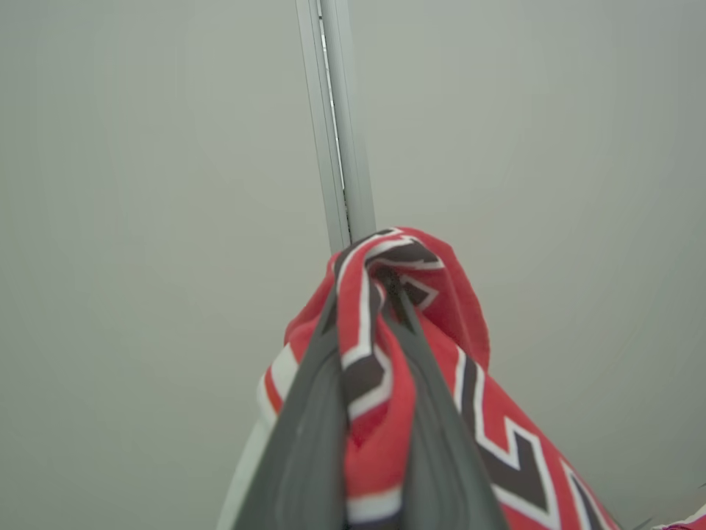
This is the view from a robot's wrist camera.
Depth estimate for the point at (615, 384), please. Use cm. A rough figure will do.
64 centimeters
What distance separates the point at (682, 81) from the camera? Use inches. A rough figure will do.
25 inches
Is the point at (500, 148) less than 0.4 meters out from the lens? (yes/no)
No
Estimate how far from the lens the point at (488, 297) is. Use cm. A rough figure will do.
55 centimeters
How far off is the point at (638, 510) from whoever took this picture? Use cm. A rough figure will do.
68 centimeters
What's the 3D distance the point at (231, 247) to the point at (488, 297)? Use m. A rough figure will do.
0.38 meters
